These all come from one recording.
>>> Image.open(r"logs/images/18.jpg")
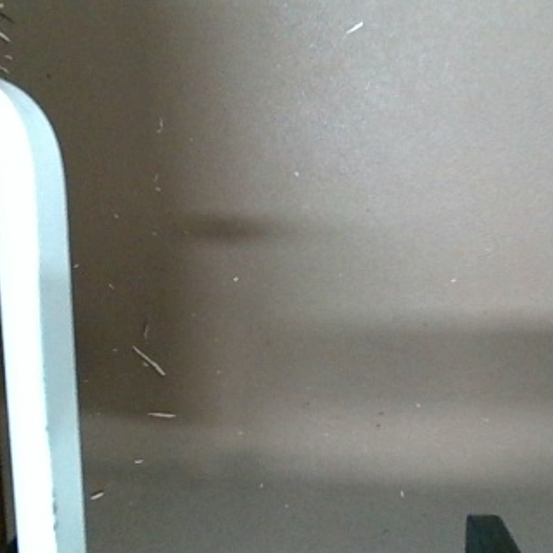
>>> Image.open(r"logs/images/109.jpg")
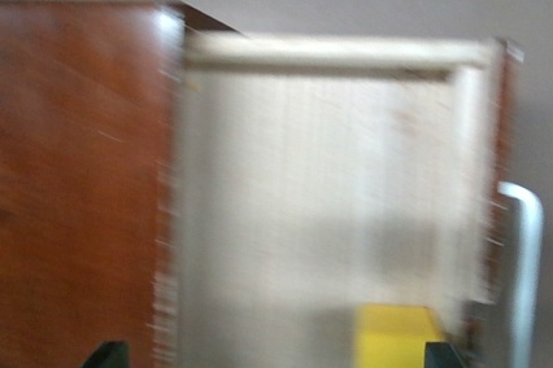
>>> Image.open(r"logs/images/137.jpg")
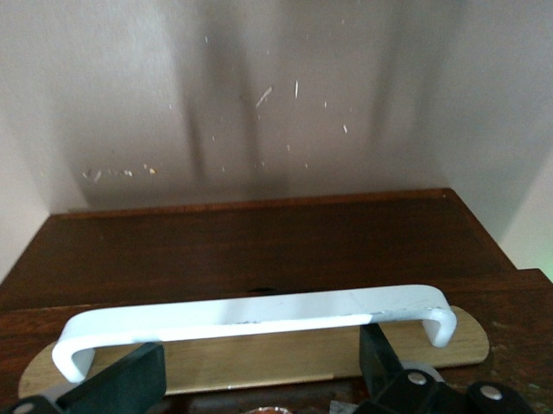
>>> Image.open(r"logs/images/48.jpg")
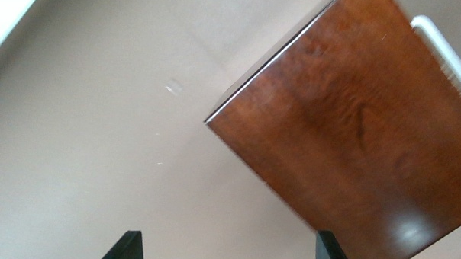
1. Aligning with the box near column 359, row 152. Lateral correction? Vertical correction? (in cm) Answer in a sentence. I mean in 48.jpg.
Depth aside, aligning with the box near column 359, row 152 needs a move of 15.3 centimetres right and 1.8 centimetres up.
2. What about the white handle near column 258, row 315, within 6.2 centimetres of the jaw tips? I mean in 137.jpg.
yes
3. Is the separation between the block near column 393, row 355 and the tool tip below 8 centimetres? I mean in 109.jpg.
no
